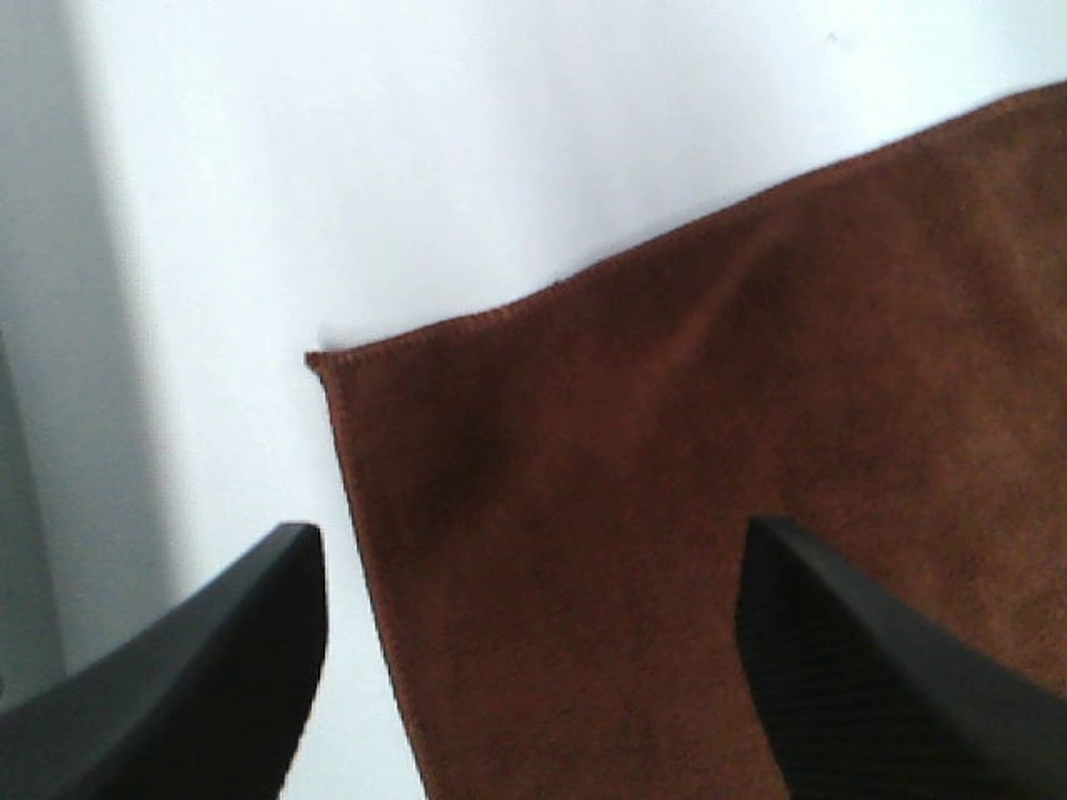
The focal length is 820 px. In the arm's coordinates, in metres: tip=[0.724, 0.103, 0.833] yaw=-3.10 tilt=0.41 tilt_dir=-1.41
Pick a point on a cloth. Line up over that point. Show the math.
Cloth: at (701, 500)
Where the gripper would land: (541, 498)
Error right in the image: about 0.043 m
Error up in the image: about 0.000 m
Image right, in the arm's axes = (cos(yaw), sin(yaw)) = (cos(-3.10), sin(-3.10)) = (-0.999, -0.042)
Image up, in the arm's axes = (-sin(yaw), cos(yaw)) = (0.042, -0.999)
Move = error right * image right + error up * image up = 0.043 * (-0.999, -0.042) + 0.000 * (0.042, -0.999) = (-0.043, -0.002) m
Goal = tip + move = (0.724, 0.103) + (-0.043, -0.002) = (0.681, 0.101) m
Length of the move = sqrt((-0.043)^2 + (-0.002)^2) = 0.043 m
Lined up already (within 0.02 m)? 0.043 >= 0.02, so no
